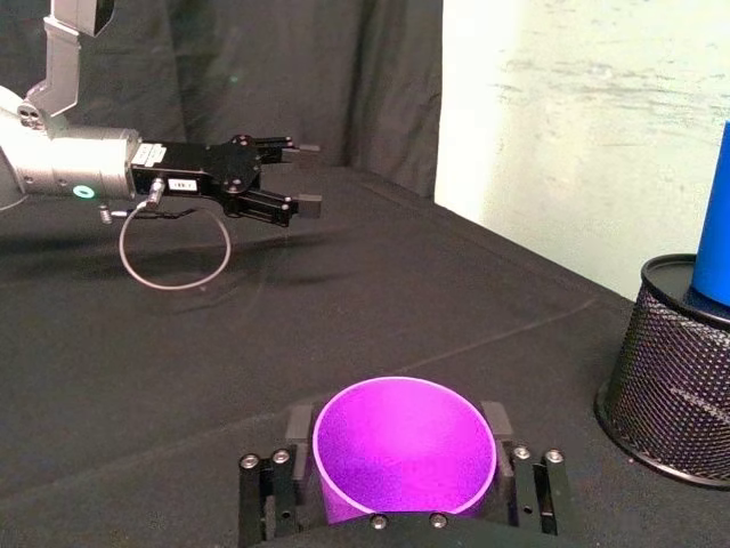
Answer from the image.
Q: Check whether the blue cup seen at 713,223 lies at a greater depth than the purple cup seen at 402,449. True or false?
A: true
